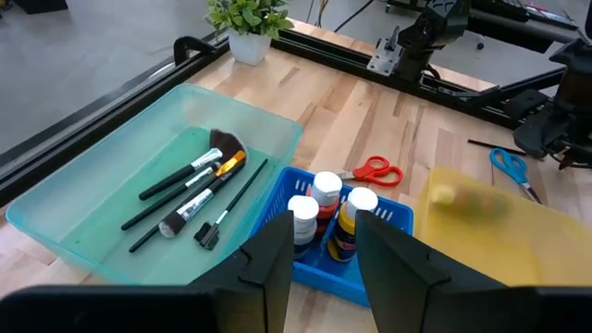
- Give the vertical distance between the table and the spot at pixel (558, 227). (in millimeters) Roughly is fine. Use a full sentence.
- Measured up from the table, the spot at pixel (558, 227) is at 50mm.
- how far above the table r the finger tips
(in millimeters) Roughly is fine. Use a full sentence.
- To bring its tips level with the table, the hand must descend 220mm.
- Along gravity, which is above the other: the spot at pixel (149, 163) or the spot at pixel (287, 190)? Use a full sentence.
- Of the spot at pixel (149, 163) and the spot at pixel (287, 190), the spot at pixel (287, 190) is higher.
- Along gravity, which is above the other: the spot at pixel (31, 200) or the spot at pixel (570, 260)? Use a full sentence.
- The one that's higher is the spot at pixel (31, 200).
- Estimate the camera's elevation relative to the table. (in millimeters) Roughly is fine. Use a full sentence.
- The camera is 311mm above the table.
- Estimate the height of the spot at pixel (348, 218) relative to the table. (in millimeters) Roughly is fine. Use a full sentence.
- Relative to the table, the height of the spot at pixel (348, 218) is 79mm.
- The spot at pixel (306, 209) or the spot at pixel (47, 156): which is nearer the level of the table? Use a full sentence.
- Of the spot at pixel (306, 209) and the spot at pixel (47, 156), the spot at pixel (47, 156) is lower.
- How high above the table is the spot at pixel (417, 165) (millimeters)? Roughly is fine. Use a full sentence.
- Relative to the table, the height of the spot at pixel (417, 165) is 0mm.
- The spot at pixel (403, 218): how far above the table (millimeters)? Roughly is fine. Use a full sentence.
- Measured up from the table, the spot at pixel (403, 218) is at 49mm.
